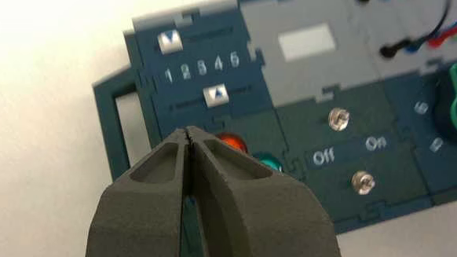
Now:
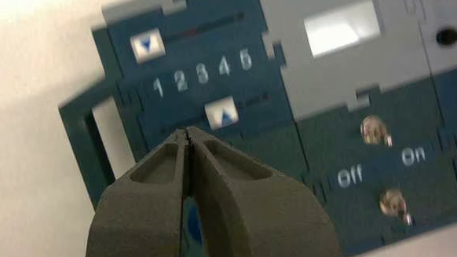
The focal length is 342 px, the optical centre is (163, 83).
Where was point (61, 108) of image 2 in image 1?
[94, 87]
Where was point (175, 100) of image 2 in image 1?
[181, 85]
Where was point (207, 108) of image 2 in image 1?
[205, 91]
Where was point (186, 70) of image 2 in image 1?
[190, 64]
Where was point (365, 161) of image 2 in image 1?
[335, 144]
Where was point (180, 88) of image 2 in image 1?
[185, 77]
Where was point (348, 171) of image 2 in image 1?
[322, 153]
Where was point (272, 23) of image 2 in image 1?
[253, 36]
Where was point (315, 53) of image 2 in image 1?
[287, 59]
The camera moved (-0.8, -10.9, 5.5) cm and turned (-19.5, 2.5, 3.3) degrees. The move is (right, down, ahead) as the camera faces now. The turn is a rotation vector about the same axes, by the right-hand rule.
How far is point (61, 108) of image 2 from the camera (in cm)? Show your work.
Same point in image 1: (94, 87)
Lens distortion: small
With the camera's turn undone = (94, 87) rotated by (19.5, -2.5, -3.3) degrees = (71, -29)
Disparity in y = -29 - 108 = -137 px
Pixels from centre = -29 - 83 = -112 px
Depth = (focal length · move down - pixels from centre · move ahead) / disparity = (342 · (-10.9) - (-112) · 5.5) / (-137) = (-3727.8 - (-616)) / (-137) = -3111.8 / (-137) = 22.7 cm
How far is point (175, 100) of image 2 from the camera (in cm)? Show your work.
Same point in image 1: (181, 85)
Lens distortion: small
With the camera's turn undone = (181, 85) rotated by (19.5, -2.5, -3.3) degrees = (163, -36)
Disparity in y = -36 - 100 = -136 px
Pixels from centre = -36 - 83 = -119 px
Depth = (focal length · move down - pixels from centre · move ahead) / disparity = (342 · (-10.9) - (-119) · 5.5) / (-136) = (-3727.8 - (-654.5)) / (-136) = -3073.3 / (-136) = 22.6 cm
